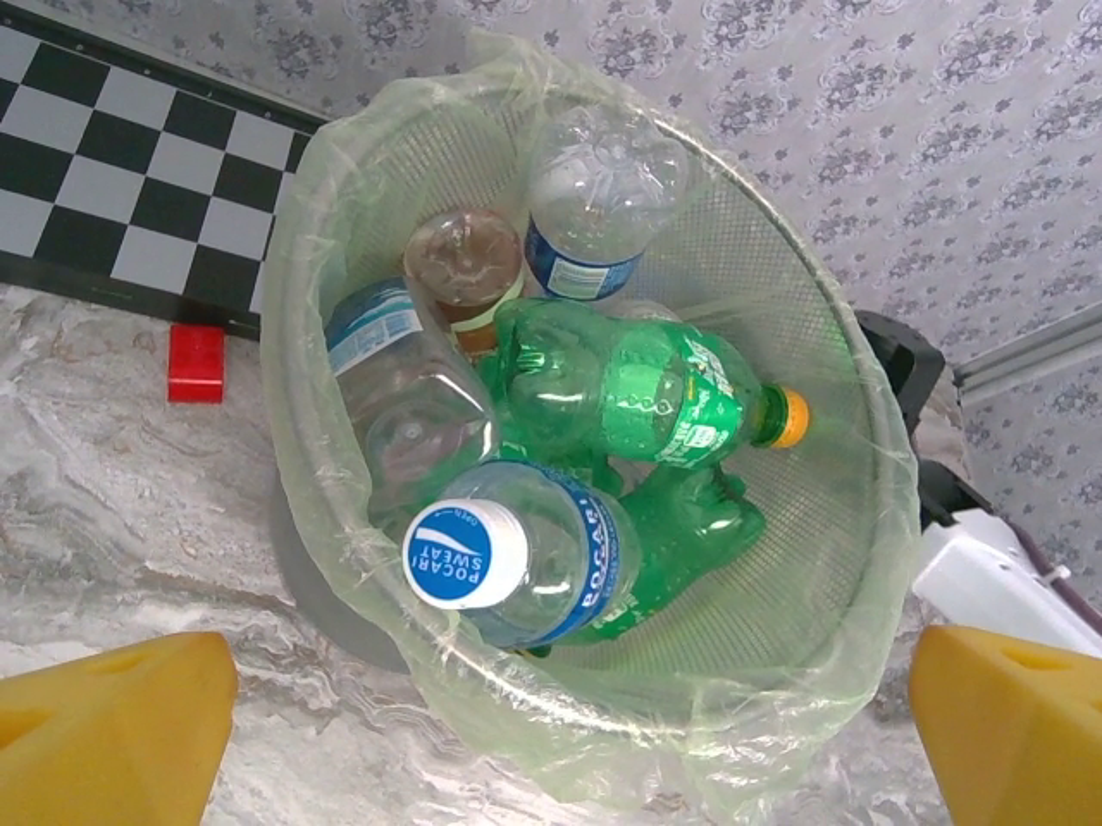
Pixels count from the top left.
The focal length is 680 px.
**Question:** If the camera were centred on the green bottle located at [644, 391] and should pan to centre the small red block located at [197, 348], which pan direction would be an error, right or left?
a) right
b) left
**Answer:** a) right

**Question:** For the green bottle located at [644, 391] to have a smaller x coordinate than the small red block located at [197, 348], which way must the x-axis increase across the image: right or left?
a) left
b) right
**Answer:** a) left

